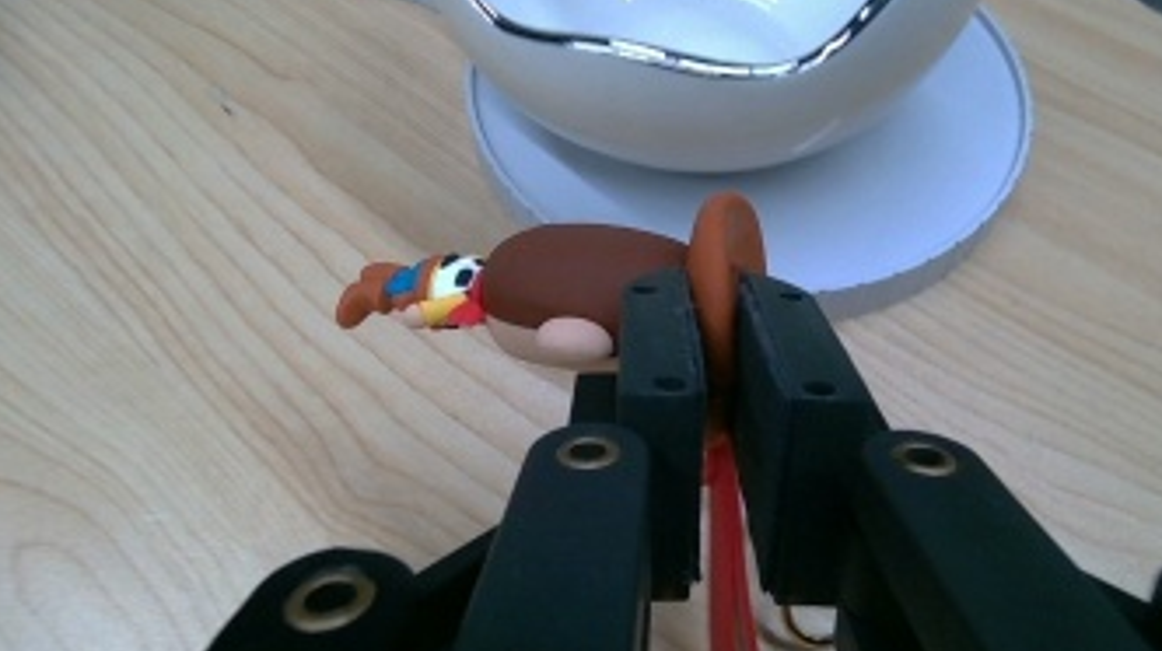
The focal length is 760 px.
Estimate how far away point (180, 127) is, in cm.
23.2
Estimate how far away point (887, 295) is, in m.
0.197
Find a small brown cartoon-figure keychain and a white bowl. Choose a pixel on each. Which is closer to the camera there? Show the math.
Small brown cartoon-figure keychain: at (540, 292), depth ≈ 11.8 cm
White bowl: at (705, 26), depth ≈ 22.3 cm
Comparison: 11.8 < 22.3
Closer to the camera: small brown cartoon-figure keychain
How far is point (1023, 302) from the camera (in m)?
0.203
